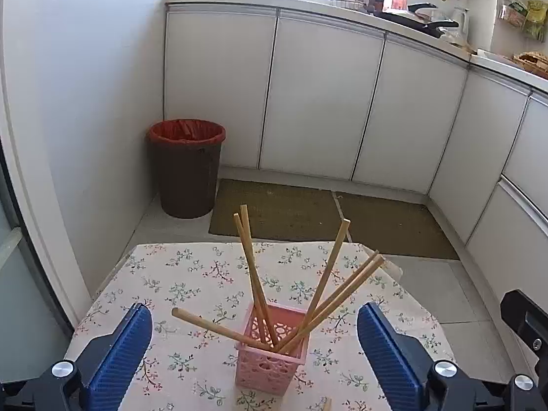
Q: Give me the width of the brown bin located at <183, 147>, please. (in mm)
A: 223 millimeters
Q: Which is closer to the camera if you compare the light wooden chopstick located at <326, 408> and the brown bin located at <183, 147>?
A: the light wooden chopstick
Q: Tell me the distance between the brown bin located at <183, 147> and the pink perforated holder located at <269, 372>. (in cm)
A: 73.7 centimeters
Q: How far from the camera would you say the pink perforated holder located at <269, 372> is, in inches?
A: 13.0 inches
